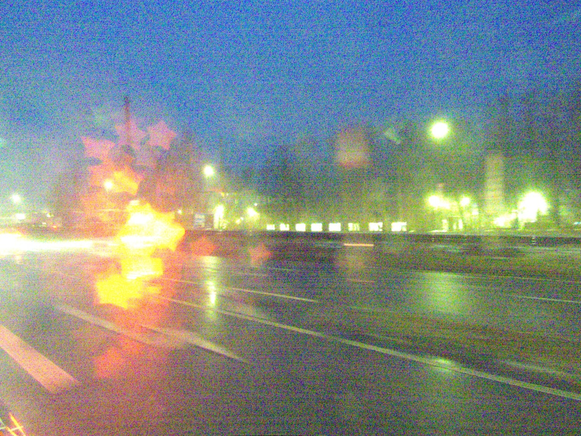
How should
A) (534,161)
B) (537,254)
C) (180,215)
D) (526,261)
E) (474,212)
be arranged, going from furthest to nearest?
(180,215) → (534,161) → (474,212) → (537,254) → (526,261)

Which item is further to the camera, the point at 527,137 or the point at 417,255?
the point at 527,137

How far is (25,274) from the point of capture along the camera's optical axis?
11830 mm

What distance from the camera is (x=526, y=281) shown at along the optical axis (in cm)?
1004

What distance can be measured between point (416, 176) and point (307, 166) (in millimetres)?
18063

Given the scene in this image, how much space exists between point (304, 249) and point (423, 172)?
33.0 meters

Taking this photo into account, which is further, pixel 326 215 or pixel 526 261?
pixel 326 215

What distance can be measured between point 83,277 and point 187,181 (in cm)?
6407

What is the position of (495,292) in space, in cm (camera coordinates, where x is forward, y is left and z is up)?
(1225, -671, -238)

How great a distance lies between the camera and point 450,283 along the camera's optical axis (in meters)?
11.9

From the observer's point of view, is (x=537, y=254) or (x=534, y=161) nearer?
(x=537, y=254)

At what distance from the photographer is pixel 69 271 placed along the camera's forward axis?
12.5 m

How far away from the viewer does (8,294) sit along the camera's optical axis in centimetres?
806

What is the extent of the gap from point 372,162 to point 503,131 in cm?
1568

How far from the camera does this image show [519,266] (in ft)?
34.6

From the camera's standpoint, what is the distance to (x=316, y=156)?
190ft

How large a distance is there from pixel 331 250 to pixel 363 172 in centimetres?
3884

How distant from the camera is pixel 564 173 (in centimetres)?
3867

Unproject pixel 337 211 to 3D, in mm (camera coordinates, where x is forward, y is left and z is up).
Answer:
(59523, -7629, 1072)

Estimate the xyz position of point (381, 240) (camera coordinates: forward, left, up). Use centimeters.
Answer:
(1983, -489, -117)

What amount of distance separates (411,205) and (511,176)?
13.5 meters

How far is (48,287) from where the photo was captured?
29.8ft

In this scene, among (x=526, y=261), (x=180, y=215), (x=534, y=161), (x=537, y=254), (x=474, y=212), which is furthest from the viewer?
(x=180, y=215)
